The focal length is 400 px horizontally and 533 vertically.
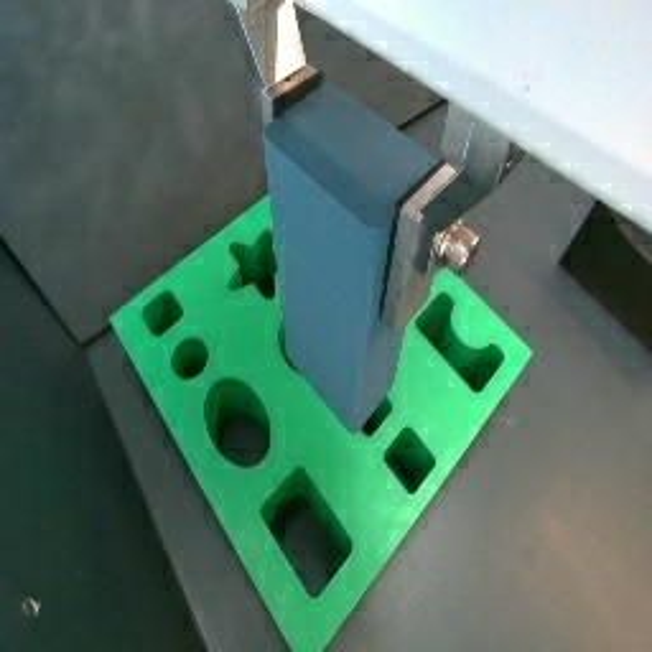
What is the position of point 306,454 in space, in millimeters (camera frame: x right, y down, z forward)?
(-8, 62, 263)

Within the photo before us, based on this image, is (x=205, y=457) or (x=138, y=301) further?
(x=138, y=301)

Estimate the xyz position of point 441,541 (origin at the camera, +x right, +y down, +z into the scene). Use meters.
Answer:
(0.090, 0.117, 0.290)

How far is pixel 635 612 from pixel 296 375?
26.5cm

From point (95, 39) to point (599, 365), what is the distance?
480 mm

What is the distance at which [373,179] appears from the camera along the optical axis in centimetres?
11.8

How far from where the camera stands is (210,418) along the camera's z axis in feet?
0.944

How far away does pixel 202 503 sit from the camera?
11.67 inches

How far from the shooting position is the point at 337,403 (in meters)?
0.186

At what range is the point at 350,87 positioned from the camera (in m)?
0.437

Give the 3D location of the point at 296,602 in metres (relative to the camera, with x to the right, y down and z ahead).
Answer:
(-0.012, 0.118, 0.227)

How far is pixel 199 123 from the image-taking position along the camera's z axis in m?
0.368

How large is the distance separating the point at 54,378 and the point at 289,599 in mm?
201

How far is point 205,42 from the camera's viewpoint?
0.360 metres

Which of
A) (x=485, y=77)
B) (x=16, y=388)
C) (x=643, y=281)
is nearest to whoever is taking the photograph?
(x=485, y=77)

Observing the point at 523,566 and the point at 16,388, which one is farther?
the point at 523,566

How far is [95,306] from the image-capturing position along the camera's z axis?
346mm

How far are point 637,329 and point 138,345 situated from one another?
434 millimetres

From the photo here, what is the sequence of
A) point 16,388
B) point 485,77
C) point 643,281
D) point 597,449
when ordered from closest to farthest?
point 485,77 → point 16,388 → point 597,449 → point 643,281

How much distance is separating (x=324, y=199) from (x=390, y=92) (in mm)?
394

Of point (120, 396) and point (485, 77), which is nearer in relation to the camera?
point (485, 77)

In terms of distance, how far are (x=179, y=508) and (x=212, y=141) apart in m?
0.247

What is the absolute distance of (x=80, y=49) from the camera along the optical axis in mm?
316
